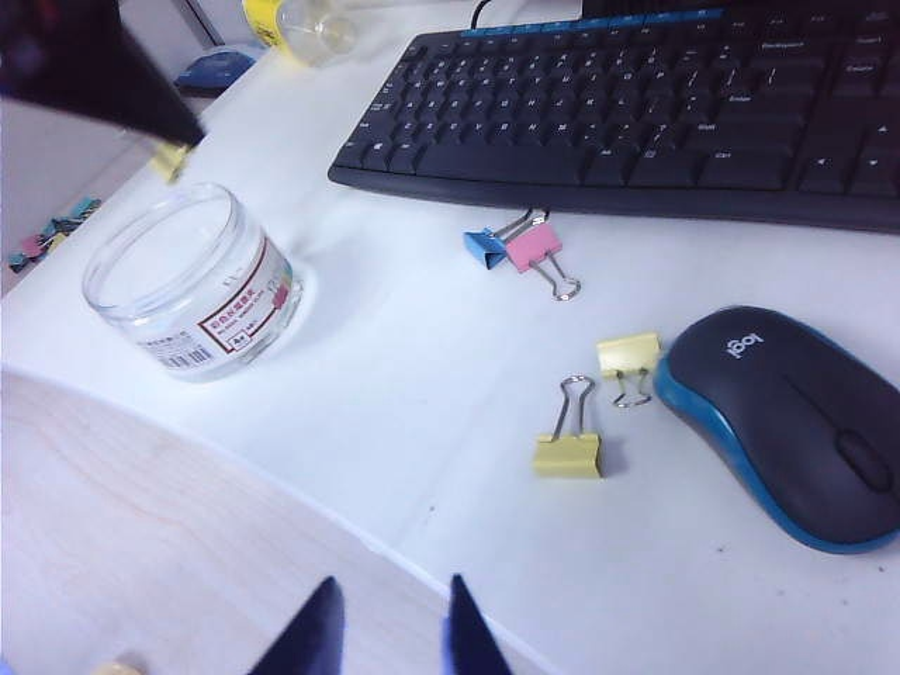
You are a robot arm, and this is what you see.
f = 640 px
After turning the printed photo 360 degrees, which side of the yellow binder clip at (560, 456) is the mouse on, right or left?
Right
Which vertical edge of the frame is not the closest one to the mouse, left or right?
Left
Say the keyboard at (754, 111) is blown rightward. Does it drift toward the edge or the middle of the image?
The edge
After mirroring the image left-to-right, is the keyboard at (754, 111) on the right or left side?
Left
